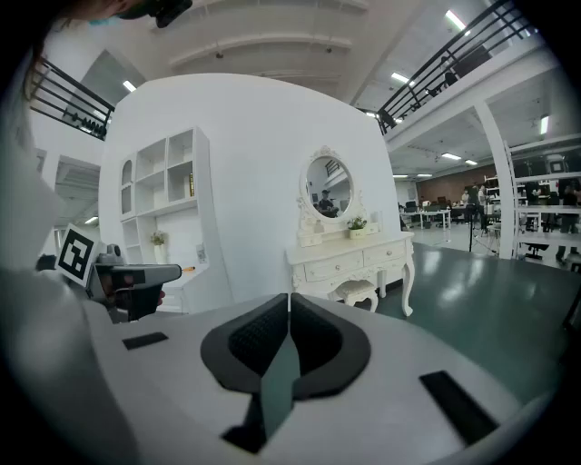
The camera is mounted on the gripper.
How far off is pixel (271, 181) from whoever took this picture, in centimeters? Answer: 114.9 centimeters
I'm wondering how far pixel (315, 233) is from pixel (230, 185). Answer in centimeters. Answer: 84.3 centimeters
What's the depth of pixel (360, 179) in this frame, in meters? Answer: 1.196 meters
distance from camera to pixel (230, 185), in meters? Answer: 1.117 meters
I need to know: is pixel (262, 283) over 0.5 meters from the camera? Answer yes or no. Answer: Yes
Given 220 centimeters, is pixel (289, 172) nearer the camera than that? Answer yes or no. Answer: Yes
